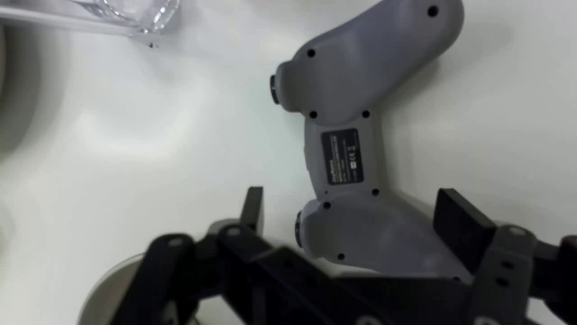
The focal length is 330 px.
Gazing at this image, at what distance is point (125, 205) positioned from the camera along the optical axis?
0.267 meters

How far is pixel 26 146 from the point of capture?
11.20 inches

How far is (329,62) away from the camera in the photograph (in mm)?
163

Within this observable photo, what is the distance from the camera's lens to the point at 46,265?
0.311 meters

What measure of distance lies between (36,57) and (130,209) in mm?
140

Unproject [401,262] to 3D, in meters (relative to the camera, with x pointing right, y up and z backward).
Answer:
(0.063, -0.056, -0.186)

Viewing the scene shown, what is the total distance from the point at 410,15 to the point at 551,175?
11.8 centimetres

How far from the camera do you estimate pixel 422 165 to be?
0.195m

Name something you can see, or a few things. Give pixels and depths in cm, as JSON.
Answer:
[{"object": "gaming console", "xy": [347, 85], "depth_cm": 16.5}, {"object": "white table", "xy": [202, 140], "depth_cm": 23.4}]

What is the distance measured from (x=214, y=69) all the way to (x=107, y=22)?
0.293 ft

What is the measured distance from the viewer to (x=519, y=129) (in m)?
0.177

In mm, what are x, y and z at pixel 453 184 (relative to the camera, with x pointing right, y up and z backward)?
(96, -12, -193)

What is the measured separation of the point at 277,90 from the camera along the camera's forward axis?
17.0cm

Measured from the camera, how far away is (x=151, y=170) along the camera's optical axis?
0.829 ft

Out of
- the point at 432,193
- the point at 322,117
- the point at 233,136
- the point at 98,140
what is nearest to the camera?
the point at 322,117

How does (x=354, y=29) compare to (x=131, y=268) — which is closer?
(x=354, y=29)

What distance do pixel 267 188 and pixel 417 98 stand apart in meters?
0.111

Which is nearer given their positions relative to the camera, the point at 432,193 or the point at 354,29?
the point at 354,29
